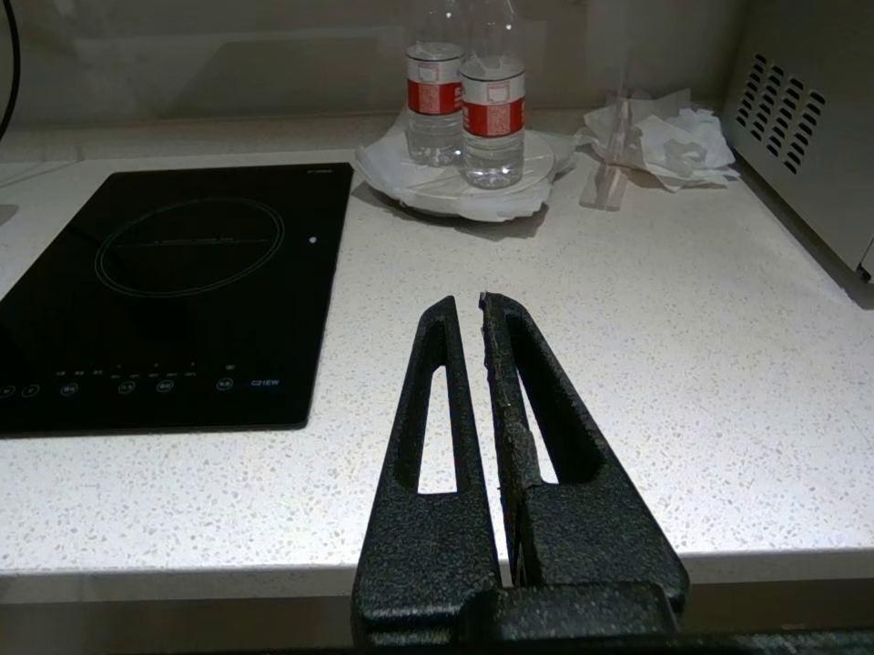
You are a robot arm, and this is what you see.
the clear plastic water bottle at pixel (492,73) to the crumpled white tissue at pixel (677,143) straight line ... 10.2 inches.
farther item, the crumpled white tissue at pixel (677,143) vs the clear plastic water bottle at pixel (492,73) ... The crumpled white tissue.
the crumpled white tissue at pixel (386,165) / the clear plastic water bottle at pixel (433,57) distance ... 4.9 inches.
